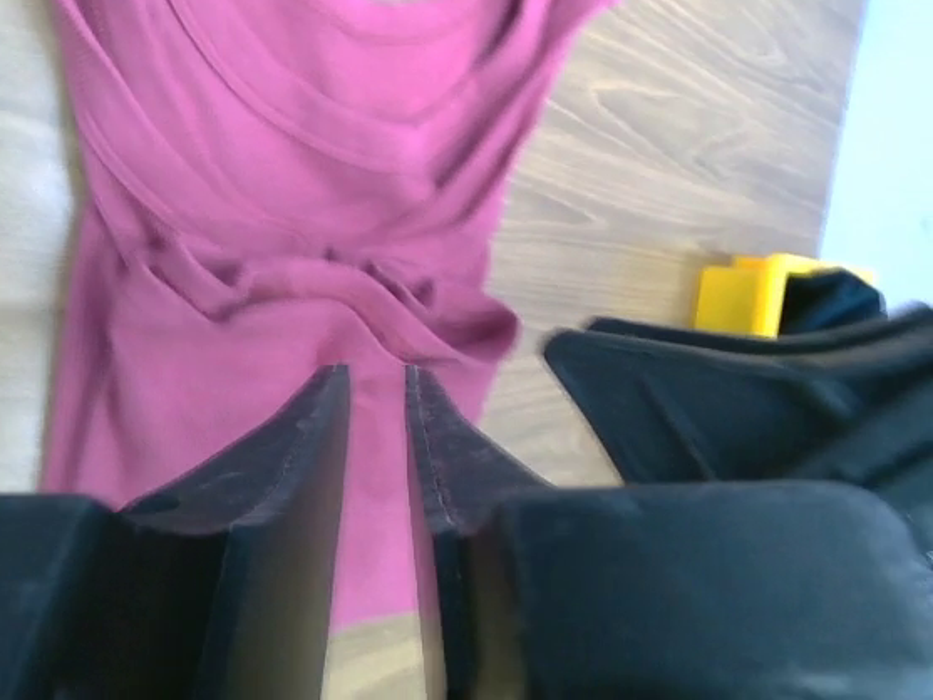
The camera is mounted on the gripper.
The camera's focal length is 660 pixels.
### Distance from the jaw tips to the red cloth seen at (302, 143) along the approach axis? Round it.
about 13cm

### How far left or right of the fingertips is the red cloth? Round it.
3cm left

